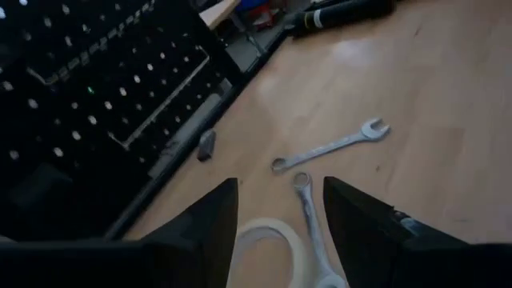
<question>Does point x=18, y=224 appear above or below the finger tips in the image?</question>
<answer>below</answer>
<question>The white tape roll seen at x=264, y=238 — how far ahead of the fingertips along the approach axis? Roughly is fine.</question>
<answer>~0.13 m</answer>
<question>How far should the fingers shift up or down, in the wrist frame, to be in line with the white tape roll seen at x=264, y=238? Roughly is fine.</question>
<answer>0.13 m down</answer>
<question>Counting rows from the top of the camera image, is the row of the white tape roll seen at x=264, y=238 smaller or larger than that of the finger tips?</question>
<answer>larger</answer>
